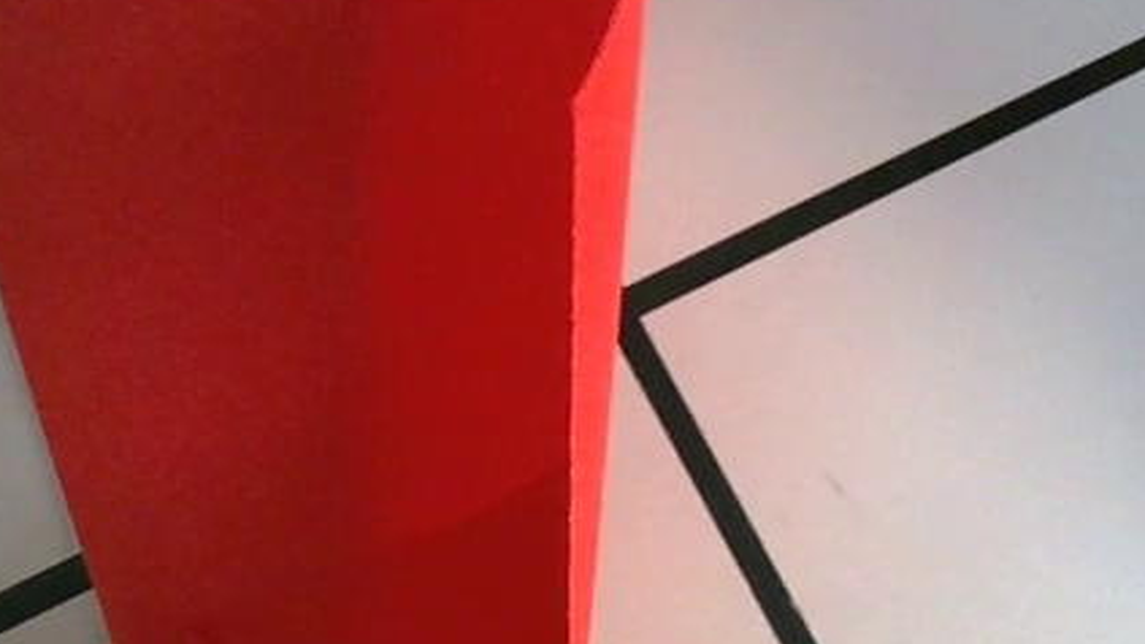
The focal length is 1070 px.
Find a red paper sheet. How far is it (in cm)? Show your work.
Position in the image: (282, 36)
Opposite edges: (16, 339), (627, 172)
Apparent size = √((627 - 16)² + (339 - 172)²) = 633 px
Real size ≈ 7.1 cm
Depth = focal length · real size / apparent size = 1070 · 7.1 / 633 = 12.0 cm
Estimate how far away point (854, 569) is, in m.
0.124
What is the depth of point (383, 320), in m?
0.120
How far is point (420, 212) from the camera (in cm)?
12.2
